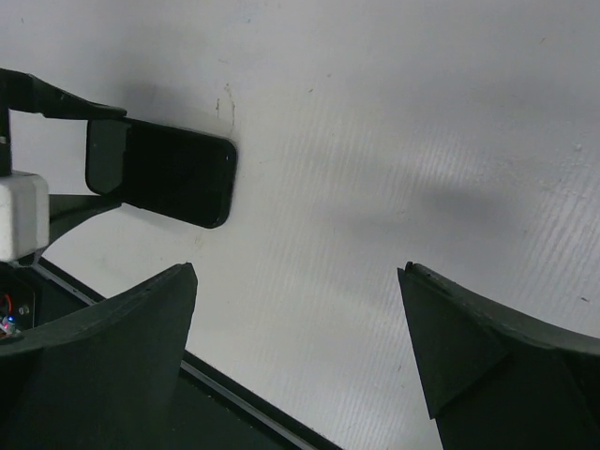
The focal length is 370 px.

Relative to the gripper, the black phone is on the left.
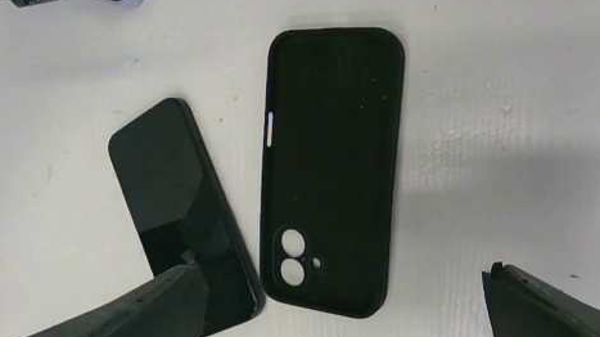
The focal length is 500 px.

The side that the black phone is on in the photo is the left.
